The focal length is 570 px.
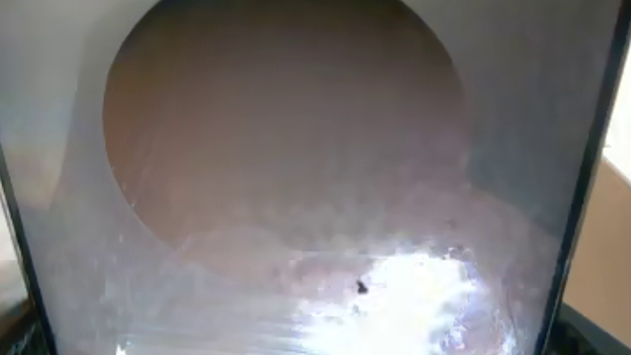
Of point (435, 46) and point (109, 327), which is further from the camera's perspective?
point (109, 327)

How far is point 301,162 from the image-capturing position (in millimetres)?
77

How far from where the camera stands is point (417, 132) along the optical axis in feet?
0.243

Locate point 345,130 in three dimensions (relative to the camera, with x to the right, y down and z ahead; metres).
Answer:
(0.004, -0.006, 0.074)

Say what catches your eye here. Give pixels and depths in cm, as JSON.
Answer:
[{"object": "phone", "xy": [294, 127], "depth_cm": 7.4}]

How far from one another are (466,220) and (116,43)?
52 mm

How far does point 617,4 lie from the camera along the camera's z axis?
0.214 ft

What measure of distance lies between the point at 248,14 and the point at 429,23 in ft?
0.070

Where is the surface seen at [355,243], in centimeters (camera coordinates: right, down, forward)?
(0.6, 0.9, 8.3)

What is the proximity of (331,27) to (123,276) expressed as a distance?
0.049 metres

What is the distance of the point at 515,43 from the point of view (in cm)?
6.8

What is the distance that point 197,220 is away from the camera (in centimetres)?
8.1

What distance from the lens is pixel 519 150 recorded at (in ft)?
0.246

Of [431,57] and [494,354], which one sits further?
[494,354]

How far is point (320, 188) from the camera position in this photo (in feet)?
0.258

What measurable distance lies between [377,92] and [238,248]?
31 millimetres

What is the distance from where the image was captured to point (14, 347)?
8.5cm
